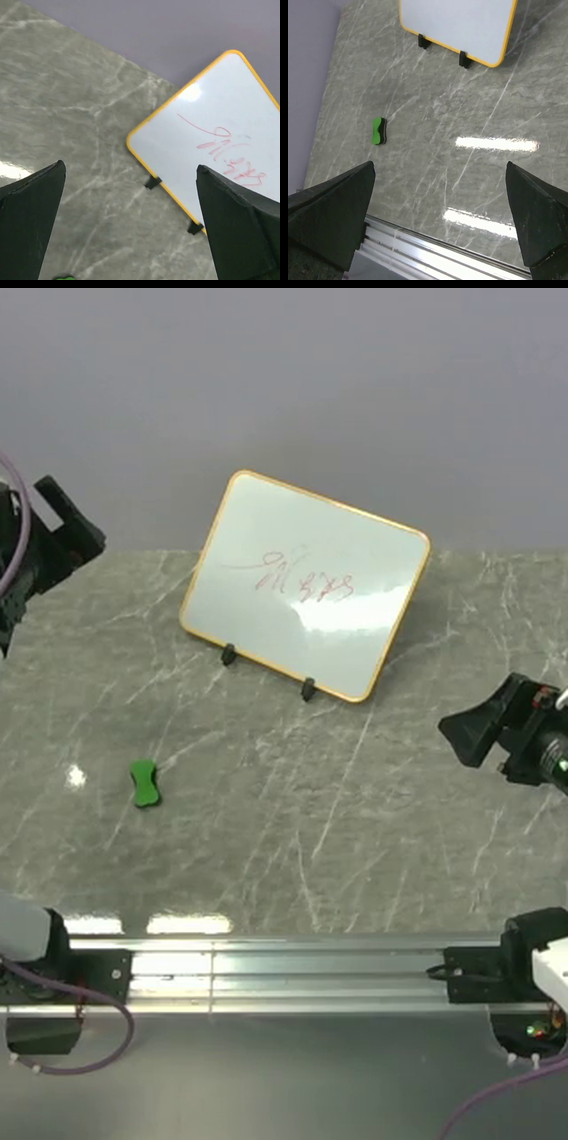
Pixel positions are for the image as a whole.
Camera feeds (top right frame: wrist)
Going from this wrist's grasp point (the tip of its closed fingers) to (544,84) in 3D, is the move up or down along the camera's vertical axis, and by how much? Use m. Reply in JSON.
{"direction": "up", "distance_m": 0.117}

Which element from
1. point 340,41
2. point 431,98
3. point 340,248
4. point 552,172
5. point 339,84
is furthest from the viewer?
point 340,41

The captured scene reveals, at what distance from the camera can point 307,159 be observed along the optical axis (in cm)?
86.9

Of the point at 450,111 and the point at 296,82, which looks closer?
the point at 450,111

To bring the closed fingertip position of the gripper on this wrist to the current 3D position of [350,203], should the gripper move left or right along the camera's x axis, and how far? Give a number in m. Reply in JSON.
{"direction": "left", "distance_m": 0.046}

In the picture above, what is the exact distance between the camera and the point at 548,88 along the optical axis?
385 millimetres

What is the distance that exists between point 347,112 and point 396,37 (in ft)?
0.910

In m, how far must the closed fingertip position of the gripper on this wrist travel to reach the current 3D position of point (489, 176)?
0.300

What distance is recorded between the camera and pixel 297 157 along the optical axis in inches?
33.23

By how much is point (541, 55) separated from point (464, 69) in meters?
0.163

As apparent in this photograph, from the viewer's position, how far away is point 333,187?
4.05 inches

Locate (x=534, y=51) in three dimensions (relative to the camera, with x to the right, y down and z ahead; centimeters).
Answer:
(20.0, -16.7, 41.2)

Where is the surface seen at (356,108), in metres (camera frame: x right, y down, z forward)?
(-0.218, -0.096, 0.724)

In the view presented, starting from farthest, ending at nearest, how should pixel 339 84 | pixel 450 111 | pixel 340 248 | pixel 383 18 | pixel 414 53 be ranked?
pixel 339 84 > pixel 383 18 > pixel 414 53 > pixel 450 111 > pixel 340 248

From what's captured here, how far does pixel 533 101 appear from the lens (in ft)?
1.305

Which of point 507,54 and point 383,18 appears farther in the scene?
point 383,18

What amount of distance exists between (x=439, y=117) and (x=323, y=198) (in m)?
0.440

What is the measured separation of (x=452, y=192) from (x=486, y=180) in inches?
3.05

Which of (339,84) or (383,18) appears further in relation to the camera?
(339,84)

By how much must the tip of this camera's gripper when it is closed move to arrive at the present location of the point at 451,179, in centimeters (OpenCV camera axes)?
(4.2, 6.5, 32.4)

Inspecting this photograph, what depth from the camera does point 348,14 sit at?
86.6 centimetres

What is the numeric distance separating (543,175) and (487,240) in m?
0.155

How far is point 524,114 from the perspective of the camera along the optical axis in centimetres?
40.3

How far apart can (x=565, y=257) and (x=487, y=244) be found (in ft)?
1.218

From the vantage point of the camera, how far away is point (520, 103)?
0.411 m

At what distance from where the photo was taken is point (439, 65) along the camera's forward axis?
548 millimetres

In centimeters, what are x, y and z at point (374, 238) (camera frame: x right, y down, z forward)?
(-13.2, 24.4, 57.6)
